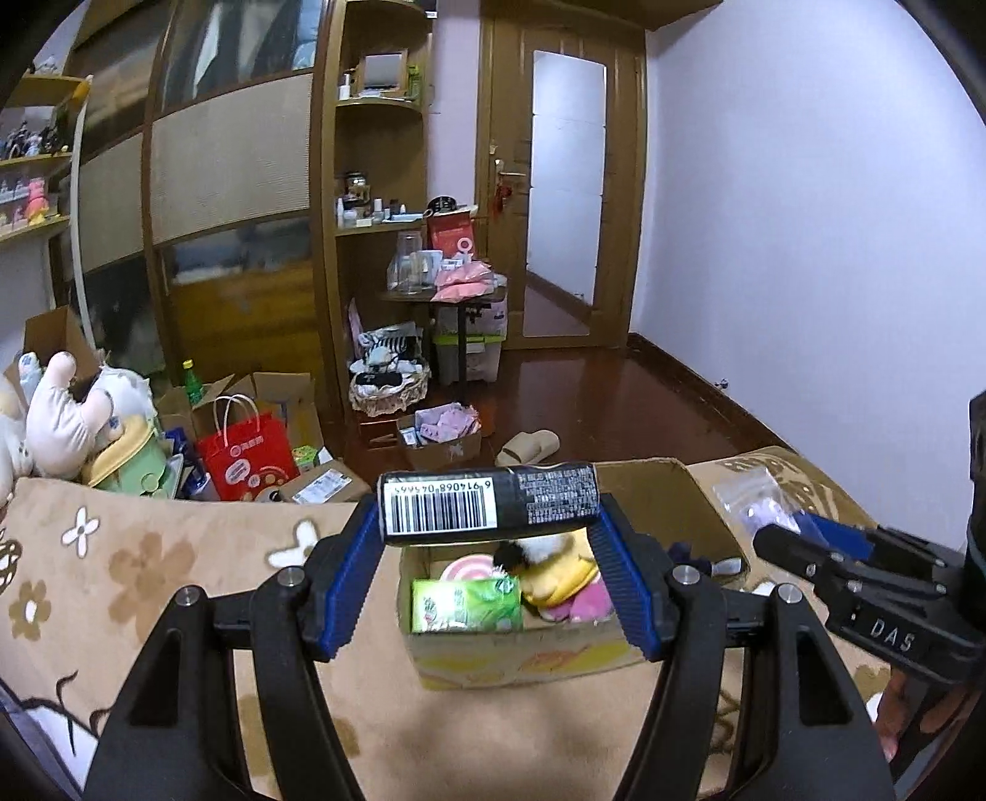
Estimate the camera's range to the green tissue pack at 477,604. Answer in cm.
23 centimeters
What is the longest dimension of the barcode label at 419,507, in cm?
3 centimeters
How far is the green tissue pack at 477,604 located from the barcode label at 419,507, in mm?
168 millimeters
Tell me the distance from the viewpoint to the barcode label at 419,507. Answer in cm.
10 centimeters
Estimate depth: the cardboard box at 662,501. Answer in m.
0.34 meters
